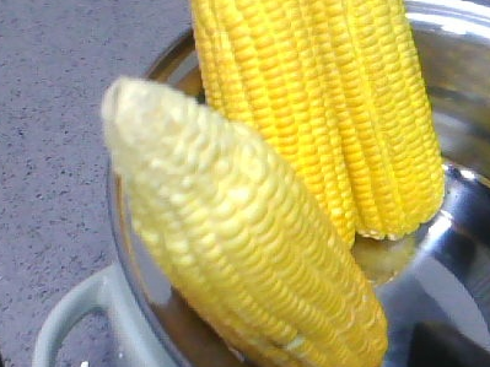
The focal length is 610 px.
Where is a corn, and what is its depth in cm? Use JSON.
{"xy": [238, 233], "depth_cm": 14.0}
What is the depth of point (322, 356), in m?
0.20
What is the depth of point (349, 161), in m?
0.27
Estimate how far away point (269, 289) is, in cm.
15.5
